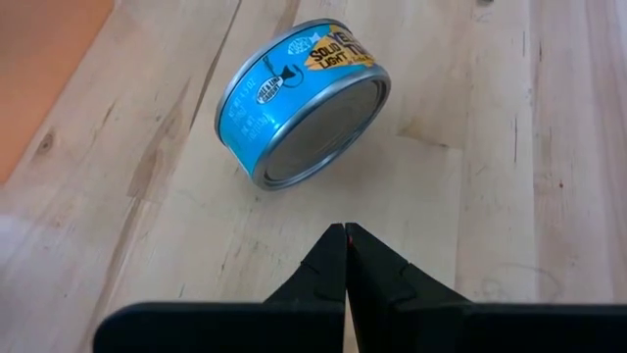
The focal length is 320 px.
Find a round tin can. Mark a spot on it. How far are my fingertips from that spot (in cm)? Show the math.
Where the fingertips would meet: pixel (345, 234), depth ≈ 11.0 cm
Round tin can: pixel (301, 103), depth ≈ 11.9 cm
Forward = object depth - fingertip depth = 11.9 - 11.0 = 0.9 cm
Right of the fingertips ≈ -1.6 cm
Down from the fingertips ≈ -4.7 cm
Total distance = √(forward² + right² + down²) = √(0.9² + (-1.6)² + (-4.7)²) = 5.0 cm
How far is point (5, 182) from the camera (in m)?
0.186
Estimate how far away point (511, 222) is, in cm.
19.0
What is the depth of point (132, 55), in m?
0.221
